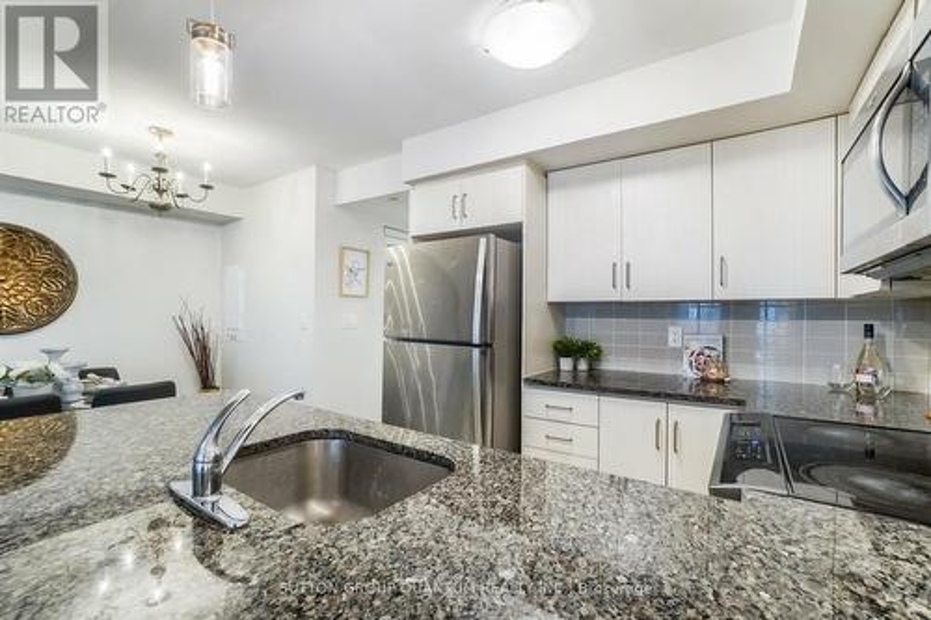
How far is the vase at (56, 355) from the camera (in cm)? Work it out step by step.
Edge pixels: (40, 350), (69, 350)
Physical size ~ 18.2 cm
Size in pixels = 69 - 40 = 29 px
Focal length ~ 430 px
Depth = focal length * physical size / size in pixels = 430 * 18.2 / 29 = 269.9 cm
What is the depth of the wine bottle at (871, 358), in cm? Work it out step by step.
Edge pixels: (872, 323), (871, 404)
Physical size ~ 34.7 cm
Size in pixels = sqrt((872 - 871)**2 + (404 - 323)**2) = 81 px
Depth = focal length * physical size / size in pixels = 430 * 34.7 / 81 = 184.2 cm
